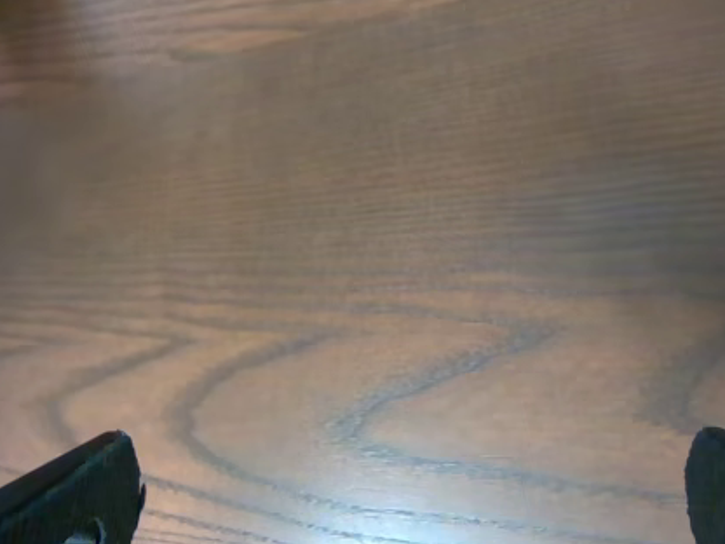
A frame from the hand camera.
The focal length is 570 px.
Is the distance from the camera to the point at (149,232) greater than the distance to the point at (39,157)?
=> No.
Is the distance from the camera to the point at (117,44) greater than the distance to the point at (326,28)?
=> Yes.
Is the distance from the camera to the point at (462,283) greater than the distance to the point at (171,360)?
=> No.
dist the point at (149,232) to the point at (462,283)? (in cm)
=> ~19.6 cm.
